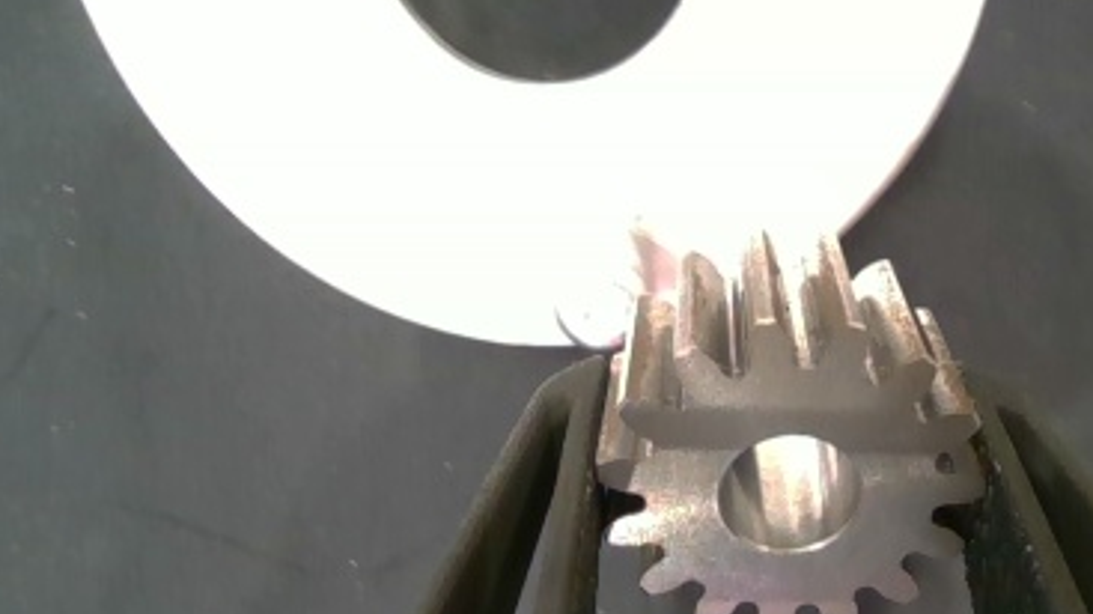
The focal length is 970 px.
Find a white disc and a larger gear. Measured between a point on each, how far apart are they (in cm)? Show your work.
White disc: pixel (445, 183), depth ≈ 16.3 cm
Larger gear: pixel (790, 424), depth ≈ 10.0 cm
Difference across the image ≈ 6.6 cm
Depth difference = 16.3 - 10.0 = 6.3 cm
Total distance = sqrt(difference across the image^2 + depth difference^2) = sqrt(6.6^2 + 6.3^2) = 9.1 cm
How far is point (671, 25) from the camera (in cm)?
15.7
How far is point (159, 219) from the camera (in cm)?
16.7
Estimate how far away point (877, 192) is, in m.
0.170
